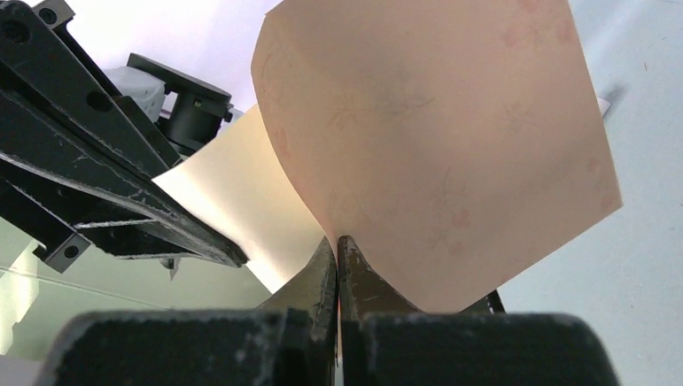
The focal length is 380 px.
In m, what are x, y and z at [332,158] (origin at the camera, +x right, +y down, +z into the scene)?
(-0.003, -0.013, 0.143)

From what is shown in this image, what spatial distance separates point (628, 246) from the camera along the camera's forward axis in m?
0.319

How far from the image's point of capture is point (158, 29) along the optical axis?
711 millimetres

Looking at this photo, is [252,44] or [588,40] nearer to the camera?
[588,40]

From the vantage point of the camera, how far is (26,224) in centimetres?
16.3

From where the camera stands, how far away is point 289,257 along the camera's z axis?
0.492 feet

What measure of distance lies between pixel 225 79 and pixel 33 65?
681 millimetres

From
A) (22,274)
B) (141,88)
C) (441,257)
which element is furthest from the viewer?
(22,274)

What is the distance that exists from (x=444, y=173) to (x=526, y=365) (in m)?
0.127

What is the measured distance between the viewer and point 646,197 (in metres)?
0.320

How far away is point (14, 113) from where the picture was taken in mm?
131

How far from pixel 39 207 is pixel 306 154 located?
12.6cm

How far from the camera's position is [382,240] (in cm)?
15.1

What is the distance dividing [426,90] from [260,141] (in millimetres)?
66

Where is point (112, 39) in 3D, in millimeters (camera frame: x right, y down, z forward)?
(-436, -293, 719)

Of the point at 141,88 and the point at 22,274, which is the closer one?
the point at 141,88

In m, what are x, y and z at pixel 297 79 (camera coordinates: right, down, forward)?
(-0.016, -0.040, 0.134)

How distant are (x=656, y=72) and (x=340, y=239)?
0.387 m

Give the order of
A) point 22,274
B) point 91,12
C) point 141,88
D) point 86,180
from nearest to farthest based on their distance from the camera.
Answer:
point 86,180
point 141,88
point 91,12
point 22,274

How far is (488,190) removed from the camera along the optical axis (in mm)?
160

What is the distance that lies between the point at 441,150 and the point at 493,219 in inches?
1.56

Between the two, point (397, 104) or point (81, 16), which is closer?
point (397, 104)

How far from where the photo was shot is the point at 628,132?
35.6cm
